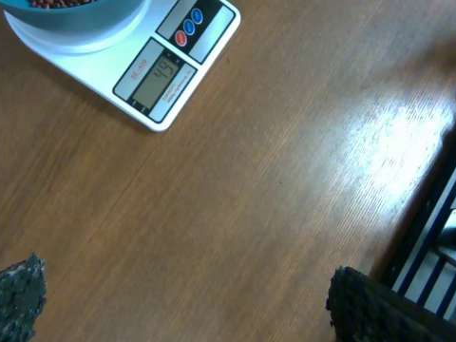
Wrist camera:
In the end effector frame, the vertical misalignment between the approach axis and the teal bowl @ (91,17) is 7.5 cm up.
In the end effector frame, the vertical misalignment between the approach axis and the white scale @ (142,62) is 3.6 cm up.
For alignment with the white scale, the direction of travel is left.
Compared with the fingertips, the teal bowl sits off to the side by 7.8 cm left.
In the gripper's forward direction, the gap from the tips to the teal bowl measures 19.6 cm.
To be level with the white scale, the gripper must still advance 24.3 cm.
